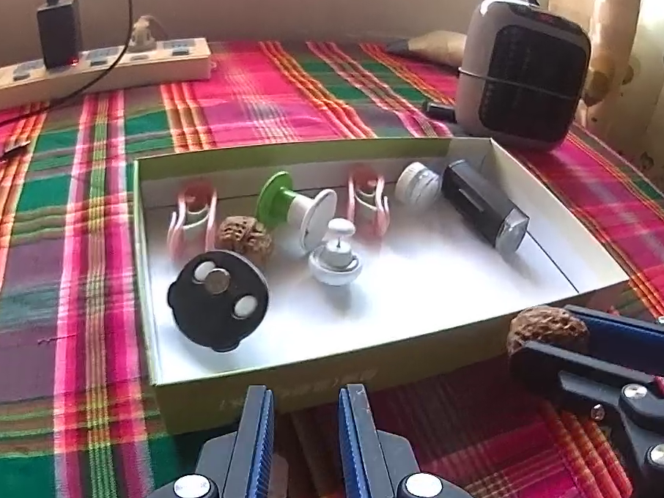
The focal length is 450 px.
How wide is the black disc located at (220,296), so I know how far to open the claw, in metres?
0.041 m
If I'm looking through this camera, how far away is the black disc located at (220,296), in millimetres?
185 mm
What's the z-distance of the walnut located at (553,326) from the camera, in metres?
0.138 m
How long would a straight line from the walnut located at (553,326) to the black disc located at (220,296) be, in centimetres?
13.0 cm
